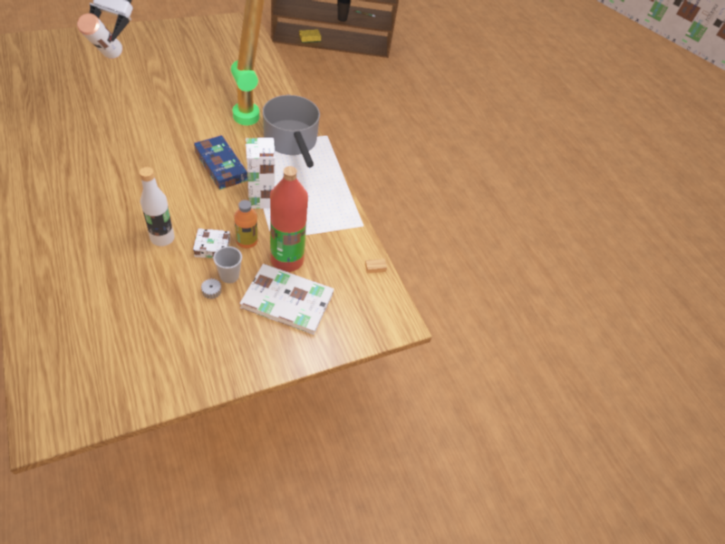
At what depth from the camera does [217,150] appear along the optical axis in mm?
1621

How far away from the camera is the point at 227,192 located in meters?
1.578

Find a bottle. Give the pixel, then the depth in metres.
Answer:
(288, 222), 1.288 metres

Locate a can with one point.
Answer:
(99, 35)

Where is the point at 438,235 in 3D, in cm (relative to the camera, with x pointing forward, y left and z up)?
(248.8, -33.6, 16.3)

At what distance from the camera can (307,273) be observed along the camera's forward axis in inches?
56.89

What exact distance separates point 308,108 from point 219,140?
295mm

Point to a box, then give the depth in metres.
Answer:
(210, 242), 1.426 metres

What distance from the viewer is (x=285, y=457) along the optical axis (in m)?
1.819

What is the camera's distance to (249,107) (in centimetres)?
172.5

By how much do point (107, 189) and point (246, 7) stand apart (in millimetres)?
619

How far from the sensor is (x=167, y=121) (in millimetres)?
1724

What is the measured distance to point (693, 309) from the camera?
95.12 inches

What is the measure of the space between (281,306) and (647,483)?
145.5 centimetres

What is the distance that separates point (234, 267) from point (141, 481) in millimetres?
843

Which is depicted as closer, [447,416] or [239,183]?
[239,183]

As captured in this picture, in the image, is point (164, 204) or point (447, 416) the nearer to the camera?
point (164, 204)

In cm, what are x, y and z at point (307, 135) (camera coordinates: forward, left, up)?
(166.2, 16.3, 40.5)

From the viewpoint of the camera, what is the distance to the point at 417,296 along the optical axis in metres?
2.271

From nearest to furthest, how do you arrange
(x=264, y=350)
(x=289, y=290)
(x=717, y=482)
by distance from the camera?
(x=264, y=350) < (x=289, y=290) < (x=717, y=482)
